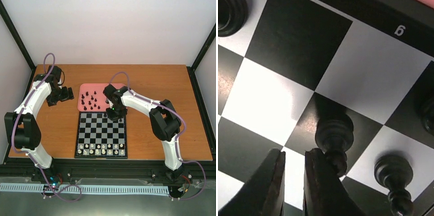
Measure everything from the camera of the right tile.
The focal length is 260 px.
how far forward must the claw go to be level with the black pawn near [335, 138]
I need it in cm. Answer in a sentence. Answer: Measured along the approach axis, the fingertips are short of the black pawn near [335, 138] by 0.9 centimetres.
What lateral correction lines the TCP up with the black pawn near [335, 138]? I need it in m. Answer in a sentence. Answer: For the fingers to line up with the black pawn near [335, 138], the hand should shift 0.015 metres right.
